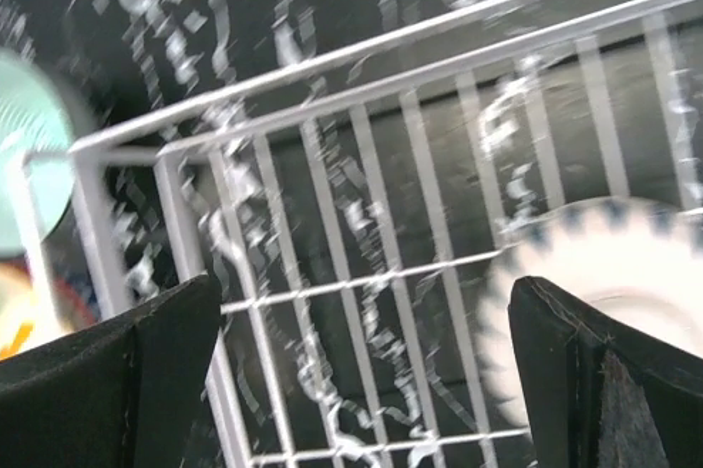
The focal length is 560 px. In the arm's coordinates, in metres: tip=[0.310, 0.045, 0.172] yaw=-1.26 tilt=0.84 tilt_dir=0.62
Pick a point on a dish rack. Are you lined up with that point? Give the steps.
Dish rack: pixel (360, 465)
Going straight down, the gripper lands at: (466, 229)
Error right in the picture ≈ -0.061 m
Error up in the picture ≈ -0.145 m
Picture right, in the arm's axes = (cos(yaw), sin(yaw)) = (cos(-1.26), sin(-1.26)) = (0.306, -0.952)
Picture up, in the arm's axes = (-sin(yaw), cos(yaw)) = (0.952, 0.306)
Move = error right × picture right + error up × picture up = -0.061 × (0.306, -0.952) + (-0.145) × (0.952, 0.306) = (-0.157, 0.014) m
Goal = tip + move = (0.310, 0.045) + (-0.157, 0.014) = (0.153, 0.059) m
Distance to move = √((-0.157)² + 0.014²) = 0.158 m
Lined up (within 0.02 m)? 0.158 ≥ 0.02, so no
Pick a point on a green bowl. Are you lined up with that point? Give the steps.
Green bowl: pixel (3, 110)
Going straight down, the gripper lands at: (466, 229)
Error right in the picture ≈ -0.270 m
Error up in the picture ≈ 0.067 m
Picture right, in the arm's axes = (cos(yaw), sin(yaw)) = (cos(-1.26), sin(-1.26)) = (0.306, -0.952)
Picture up, in the arm's axes = (-sin(yaw), cos(yaw)) = (0.952, 0.306)
Move = error right × picture right + error up × picture up = -0.270 × (0.306, -0.952) + 0.067 × (0.952, 0.306) = (-0.019, 0.278) m
Goal = tip + move = (0.310, 0.045) + (-0.019, 0.278) = (0.291, 0.323) m
Distance to move = √((-0.019)² + 0.278²) = 0.279 m
Lined up (within 0.02 m)? 0.279 ≥ 0.02, so no
